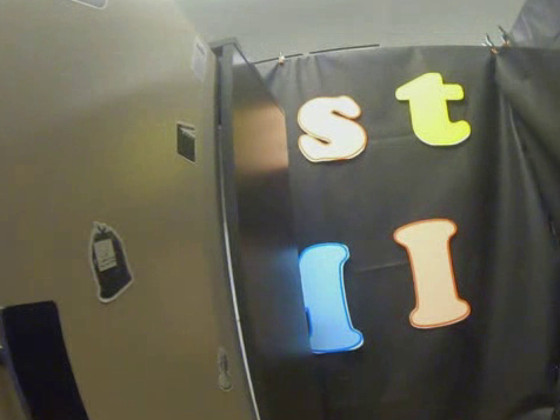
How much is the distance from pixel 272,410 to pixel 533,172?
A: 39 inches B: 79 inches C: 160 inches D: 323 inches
A
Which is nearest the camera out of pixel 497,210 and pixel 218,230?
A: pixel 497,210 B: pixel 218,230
B
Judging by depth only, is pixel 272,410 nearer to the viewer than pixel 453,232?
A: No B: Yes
B
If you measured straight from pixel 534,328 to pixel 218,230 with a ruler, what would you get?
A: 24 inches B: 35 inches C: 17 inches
B
